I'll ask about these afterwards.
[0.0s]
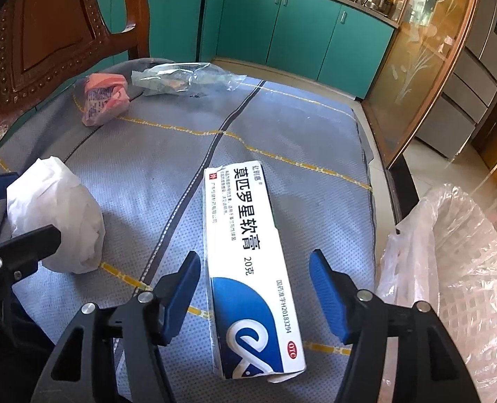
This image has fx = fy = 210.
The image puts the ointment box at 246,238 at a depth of 11.9 centimeters.
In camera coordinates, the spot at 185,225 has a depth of 14.1 centimeters.
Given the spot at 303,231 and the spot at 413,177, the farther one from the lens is the spot at 413,177.
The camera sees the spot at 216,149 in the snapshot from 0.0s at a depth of 19.2 centimeters.
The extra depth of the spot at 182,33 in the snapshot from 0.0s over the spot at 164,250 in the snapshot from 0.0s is 76.7 centimeters.
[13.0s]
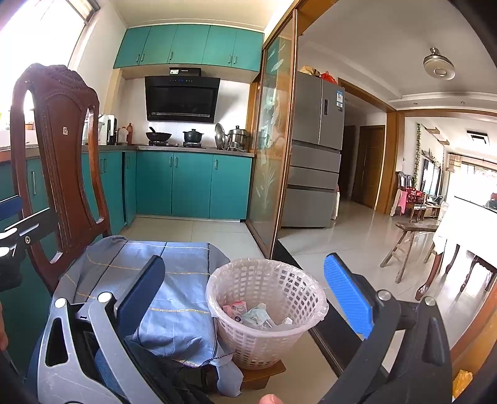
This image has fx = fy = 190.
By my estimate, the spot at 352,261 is 149.1 centimeters from the camera.
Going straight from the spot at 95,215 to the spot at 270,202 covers 133.1 centimeters.
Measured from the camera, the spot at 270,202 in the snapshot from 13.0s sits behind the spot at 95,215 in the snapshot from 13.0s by 49.8 centimeters.
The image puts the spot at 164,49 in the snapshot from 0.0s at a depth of 84.1 centimeters.
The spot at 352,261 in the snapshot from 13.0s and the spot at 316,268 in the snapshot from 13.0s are 42.1 centimeters apart.
